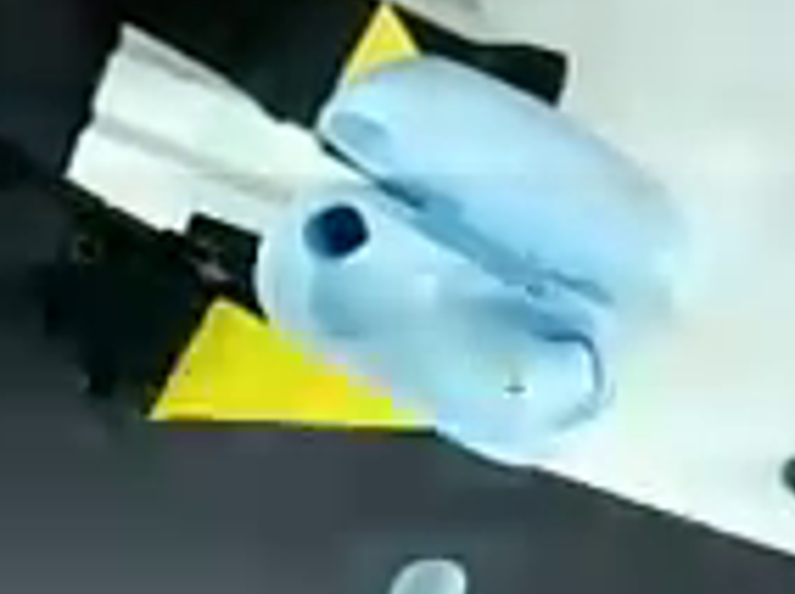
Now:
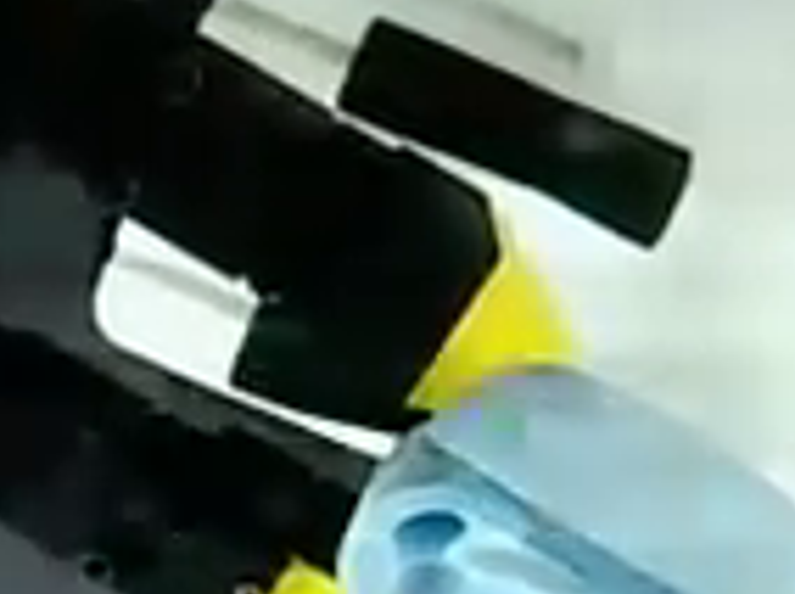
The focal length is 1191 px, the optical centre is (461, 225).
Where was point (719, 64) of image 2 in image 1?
[593, 0]
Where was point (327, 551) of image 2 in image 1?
[235, 291]
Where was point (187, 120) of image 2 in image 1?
out of view
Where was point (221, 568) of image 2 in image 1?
[144, 301]
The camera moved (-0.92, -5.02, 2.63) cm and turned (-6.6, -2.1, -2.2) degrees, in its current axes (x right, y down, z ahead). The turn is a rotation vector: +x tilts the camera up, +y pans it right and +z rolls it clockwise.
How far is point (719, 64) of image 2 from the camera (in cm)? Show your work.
Same point in image 1: (593, 0)
Lens distortion: small
Without the rotation = (593, 0) rotated by (6.6, 2.1, 2.2) degrees = (653, -141)
Disparity in y = -141 - 64 = -205 px
Pixels from centre = -141 - 225 = -366 px
Depth = (focal length * move down - pixels from centre * move ahead) / disparity = (1191 * (-5.02) - (-366) * 2.63) / (-205) = (-5978.82 - (-962.58)) / (-205) = -5016.24 / (-205) = 24.5 cm
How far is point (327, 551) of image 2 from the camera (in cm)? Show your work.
Same point in image 1: (235, 291)
Lens distortion: too large to triangulate
Depth: about 13.9 cm
